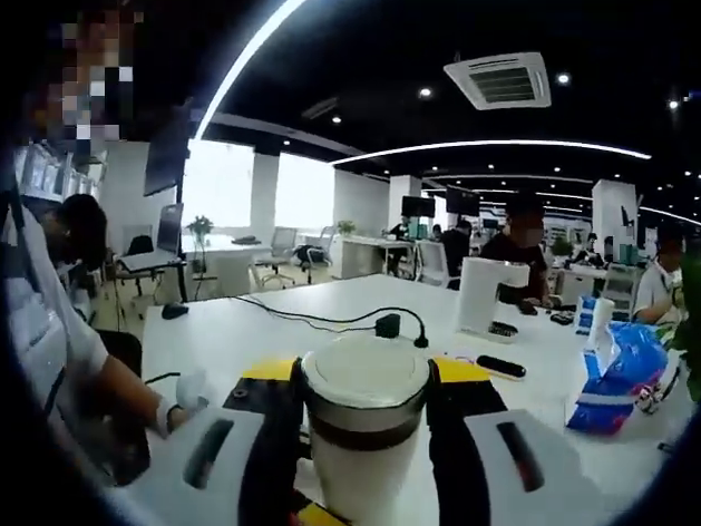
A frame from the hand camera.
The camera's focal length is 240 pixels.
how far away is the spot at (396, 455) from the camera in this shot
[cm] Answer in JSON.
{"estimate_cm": 8.4}

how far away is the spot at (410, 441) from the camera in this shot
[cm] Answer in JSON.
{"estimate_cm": 8.9}

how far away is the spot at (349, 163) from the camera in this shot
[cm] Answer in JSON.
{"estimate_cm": 586.2}

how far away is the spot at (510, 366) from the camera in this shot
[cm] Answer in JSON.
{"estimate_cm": 39.3}

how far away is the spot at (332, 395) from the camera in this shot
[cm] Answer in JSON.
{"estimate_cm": 8.0}

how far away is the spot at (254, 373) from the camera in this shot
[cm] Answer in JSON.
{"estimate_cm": 8.8}

